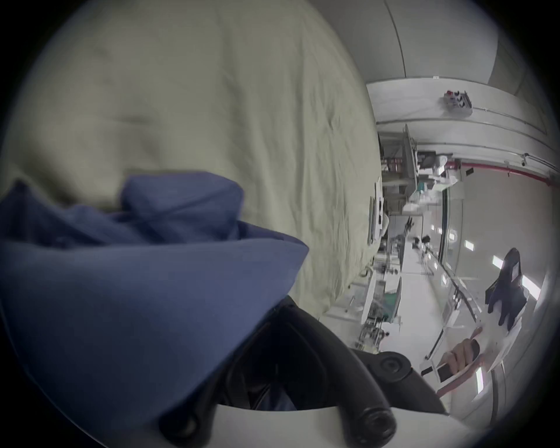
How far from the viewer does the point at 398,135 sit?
1381 millimetres

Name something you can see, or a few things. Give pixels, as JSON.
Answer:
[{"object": "blue shirt", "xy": [136, 303]}]

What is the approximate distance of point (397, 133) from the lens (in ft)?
4.508
